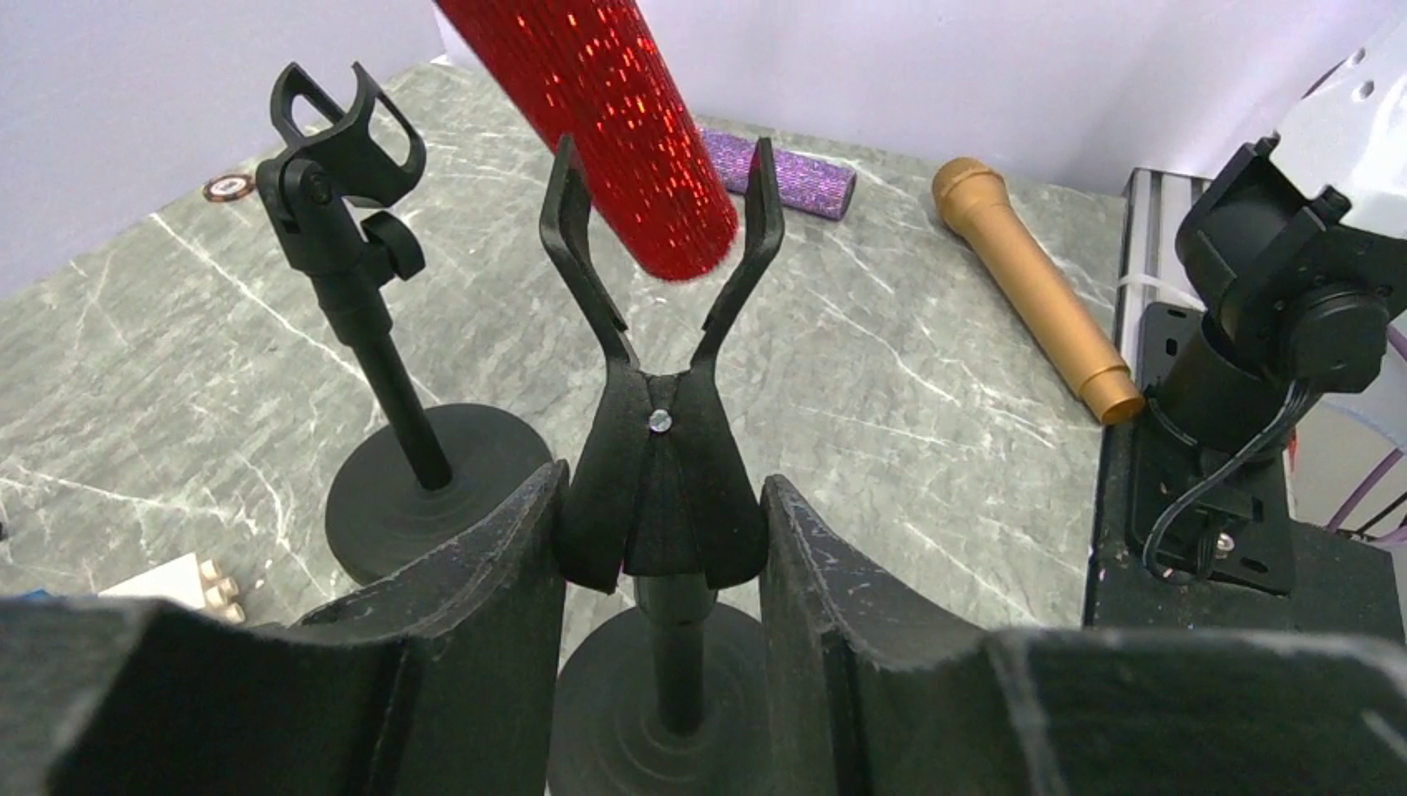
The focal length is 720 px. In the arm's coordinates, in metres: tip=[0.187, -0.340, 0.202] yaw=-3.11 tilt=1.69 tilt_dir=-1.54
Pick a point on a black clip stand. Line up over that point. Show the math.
Black clip stand: at (661, 450)
Where the gripper would land: (672, 486)
Gap right in the picture ≈ 0.000 m
Gap up in the picture ≈ -0.012 m (measured parallel to the ground, though from here the point appears above the landing spot)
Picture right, in the arm's axes = (cos(yaw), sin(yaw)) = (cos(-3.11), sin(-3.11)) = (-1.000, -0.032)
Picture up, in the arm's axes = (-sin(yaw), cos(yaw)) = (0.032, -1.000)
Move = gap right × picture right + gap up × picture up = 0.000 × (-1.000, -0.032) + (-0.012) × (0.032, -1.000) = (0.000, 0.012) m
Goal = tip + move = (0.187, -0.340) + (0.000, 0.012) = (0.187, -0.328) m
Length of the move = √(0.000² + 0.012²) = 0.012 m
Lined up to begin with (within 0.02 m)? 0.012 < 0.02, so yes
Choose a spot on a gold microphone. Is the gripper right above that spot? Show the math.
Gold microphone: at (1029, 282)
Where the gripper would land: (672, 486)
Gap right in the picture ≈ 0.206 m
Gap up in the picture ≈ 0.279 m
Picture right, in the arm's axes = (cos(yaw), sin(yaw)) = (cos(-3.11), sin(-3.11)) = (-1.000, -0.032)
Picture up, in the arm's axes = (-sin(yaw), cos(yaw)) = (0.032, -1.000)
Move = gap right × picture right + gap up × picture up = 0.206 × (-1.000, -0.032) + 0.279 × (0.032, -1.000) = (-0.197, -0.286) m
Goal = tip + move = (0.187, -0.340) + (-0.197, -0.286) = (-0.010, -0.626) m
Length of the move = √((-0.197)² + (-0.286)²) = 0.347 m
Lined up (within 0.02 m)? 0.347 ≥ 0.02, so no
